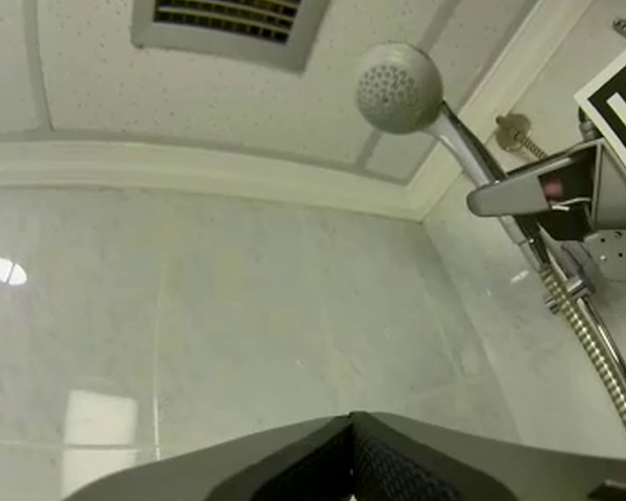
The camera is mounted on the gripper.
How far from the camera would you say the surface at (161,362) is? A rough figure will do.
It's 12 in away.
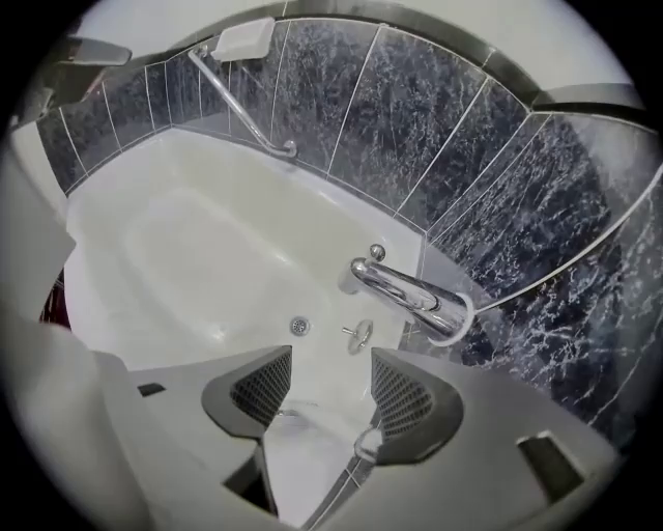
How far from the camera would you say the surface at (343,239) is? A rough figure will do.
It's 18 in away.
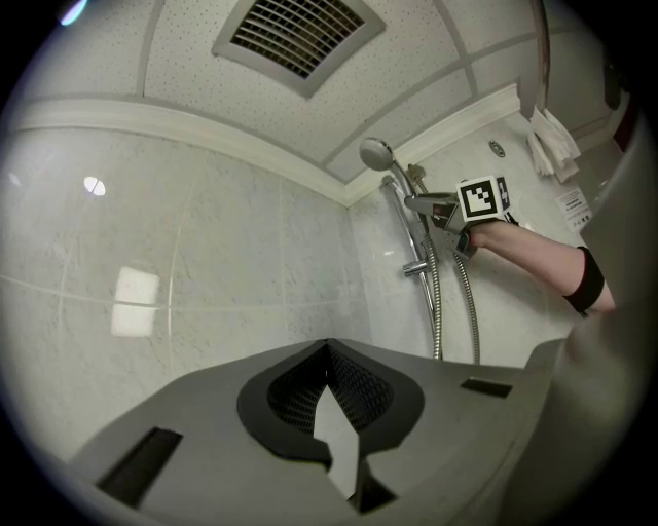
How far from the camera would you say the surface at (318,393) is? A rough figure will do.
It's 4 in away.
